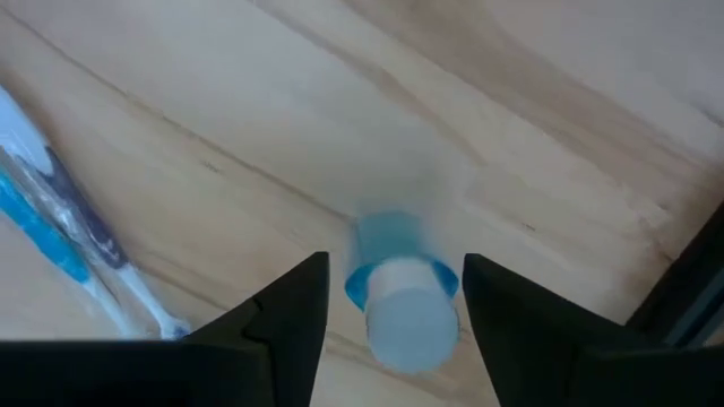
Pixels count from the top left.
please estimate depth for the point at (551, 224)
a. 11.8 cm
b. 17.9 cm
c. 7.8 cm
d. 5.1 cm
b. 17.9 cm

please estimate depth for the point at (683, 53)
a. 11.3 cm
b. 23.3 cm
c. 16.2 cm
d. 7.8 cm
c. 16.2 cm

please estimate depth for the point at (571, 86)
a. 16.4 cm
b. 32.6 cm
a. 16.4 cm

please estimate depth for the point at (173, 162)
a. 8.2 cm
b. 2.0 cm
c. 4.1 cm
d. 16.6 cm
d. 16.6 cm

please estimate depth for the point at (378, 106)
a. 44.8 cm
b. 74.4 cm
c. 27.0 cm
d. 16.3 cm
d. 16.3 cm

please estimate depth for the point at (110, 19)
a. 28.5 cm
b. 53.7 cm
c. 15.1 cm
c. 15.1 cm

